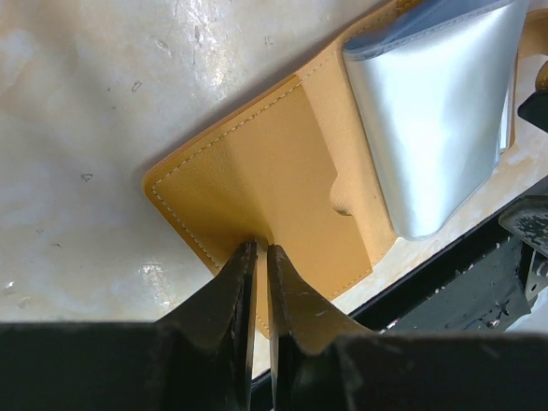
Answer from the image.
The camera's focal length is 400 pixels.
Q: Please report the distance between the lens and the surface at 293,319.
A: Its depth is about 3.1 in.
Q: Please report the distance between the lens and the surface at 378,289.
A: Its depth is about 8.6 in.
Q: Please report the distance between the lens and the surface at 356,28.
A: Its depth is about 5.1 in.
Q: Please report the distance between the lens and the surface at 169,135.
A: Its depth is about 4.6 in.
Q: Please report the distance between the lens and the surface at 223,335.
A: Its depth is about 2.7 in.
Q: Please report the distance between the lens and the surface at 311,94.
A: Its depth is about 5.2 in.
